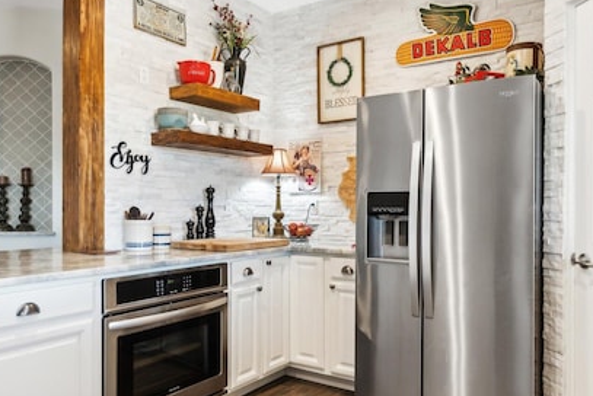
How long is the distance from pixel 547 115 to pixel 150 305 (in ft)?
6.93

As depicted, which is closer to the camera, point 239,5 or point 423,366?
point 423,366

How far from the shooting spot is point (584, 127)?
2.20 m

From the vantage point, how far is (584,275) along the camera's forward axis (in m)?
2.17

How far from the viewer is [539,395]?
233 cm

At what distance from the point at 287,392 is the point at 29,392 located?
165cm

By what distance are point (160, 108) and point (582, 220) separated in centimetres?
247

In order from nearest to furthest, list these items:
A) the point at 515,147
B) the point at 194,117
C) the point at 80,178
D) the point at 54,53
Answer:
the point at 515,147 → the point at 80,178 → the point at 194,117 → the point at 54,53

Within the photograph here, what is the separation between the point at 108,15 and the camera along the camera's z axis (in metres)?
2.93

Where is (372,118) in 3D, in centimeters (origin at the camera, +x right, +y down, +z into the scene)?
(42, -43, 271)

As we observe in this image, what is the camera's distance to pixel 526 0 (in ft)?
10.1

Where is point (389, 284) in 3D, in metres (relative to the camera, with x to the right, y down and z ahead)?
(0.50, 0.47, 2.62)

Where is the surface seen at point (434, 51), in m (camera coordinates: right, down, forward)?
(0.95, -1.00, 3.40)

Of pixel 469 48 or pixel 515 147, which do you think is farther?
pixel 469 48

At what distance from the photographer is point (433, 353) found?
8.04ft

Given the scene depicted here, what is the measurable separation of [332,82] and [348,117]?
0.33 m

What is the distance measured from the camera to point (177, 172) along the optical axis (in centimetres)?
337

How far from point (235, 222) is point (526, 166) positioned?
224 centimetres

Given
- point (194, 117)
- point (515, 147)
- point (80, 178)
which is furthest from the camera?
point (194, 117)

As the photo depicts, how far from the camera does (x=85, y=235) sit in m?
2.73

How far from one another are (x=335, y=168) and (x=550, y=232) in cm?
177

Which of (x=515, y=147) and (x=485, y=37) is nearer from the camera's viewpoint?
(x=515, y=147)

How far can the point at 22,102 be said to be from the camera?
184 inches
